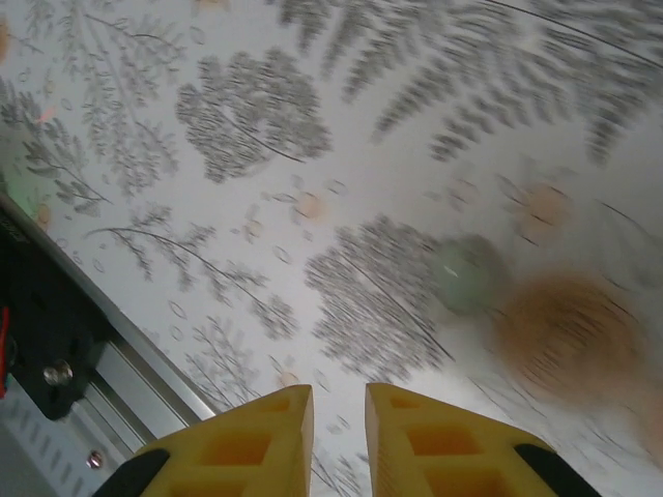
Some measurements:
- Based on this photo, what's the distance between the surface at x=145, y=122 and the surface at x=565, y=182? No need to be exact. Tell me briefly.
- 0.17 metres or so.
- Distance from camera: which is greater, the surface at x=37, y=23 or the surface at x=483, y=303? Tell me briefly.
- the surface at x=37, y=23
- Say the depth of the surface at x=565, y=182. No need to be exact. Tell me briefly.
- About 0.12 metres from the camera.
- Need depth of the surface at x=56, y=335 from the camera. No need to be exact. Tell me briefly.
- Roughly 0.21 metres from the viewpoint.
- What's the camera depth reading for the surface at x=87, y=432? No need to be exact. Tell me briefly.
- Maybe 0.22 metres.
- Check: the surface at x=526, y=220 nearer than 0.16 metres to camera? (Y/N)
- Y.
- What depth does the camera see the surface at x=145, y=122 at? No need to be exact. Tell me briefly.
- The surface at x=145, y=122 sits about 0.19 metres away.
- Between the surface at x=56, y=335 and the surface at x=526, y=220, how far is it? No need to be exact. Tell me briefly.
- I'd say 0.23 metres.
